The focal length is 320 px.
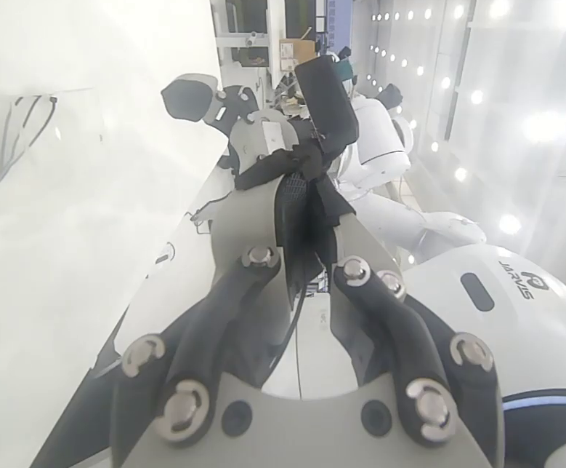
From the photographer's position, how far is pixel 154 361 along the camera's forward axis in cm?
8.1

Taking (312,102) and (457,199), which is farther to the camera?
(457,199)

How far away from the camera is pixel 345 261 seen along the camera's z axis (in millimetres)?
93

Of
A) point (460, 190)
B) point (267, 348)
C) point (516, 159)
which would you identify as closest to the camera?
point (267, 348)

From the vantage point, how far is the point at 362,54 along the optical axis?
6.014 meters

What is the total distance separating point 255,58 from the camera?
2.399m

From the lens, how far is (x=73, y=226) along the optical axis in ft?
1.182

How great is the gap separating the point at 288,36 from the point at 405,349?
10.168 feet

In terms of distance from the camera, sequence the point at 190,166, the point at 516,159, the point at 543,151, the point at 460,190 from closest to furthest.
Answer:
the point at 190,166 < the point at 543,151 < the point at 516,159 < the point at 460,190

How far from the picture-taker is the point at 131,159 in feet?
1.479

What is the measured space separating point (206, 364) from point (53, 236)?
1.092ft

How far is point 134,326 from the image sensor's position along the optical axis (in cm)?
175.5

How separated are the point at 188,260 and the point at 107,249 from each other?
1.962 meters

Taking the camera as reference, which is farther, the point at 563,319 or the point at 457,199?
the point at 457,199

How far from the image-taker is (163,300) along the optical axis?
6.624 feet

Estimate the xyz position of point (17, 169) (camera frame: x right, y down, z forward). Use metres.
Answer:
(-0.221, -0.058, 0.292)

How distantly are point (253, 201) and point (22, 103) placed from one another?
29.1cm

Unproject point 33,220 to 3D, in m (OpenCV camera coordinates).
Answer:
(-0.218, -0.016, 0.313)

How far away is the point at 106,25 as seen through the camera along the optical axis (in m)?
0.381

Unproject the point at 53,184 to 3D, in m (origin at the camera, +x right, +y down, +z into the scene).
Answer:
(-0.217, -0.052, 0.331)

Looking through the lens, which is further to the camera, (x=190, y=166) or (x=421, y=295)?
(x=190, y=166)

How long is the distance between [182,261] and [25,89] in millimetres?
2000

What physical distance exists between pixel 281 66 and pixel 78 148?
2246 millimetres
